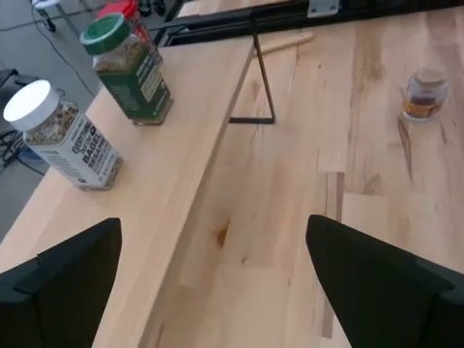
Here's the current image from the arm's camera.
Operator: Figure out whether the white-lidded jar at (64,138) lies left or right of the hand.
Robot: left
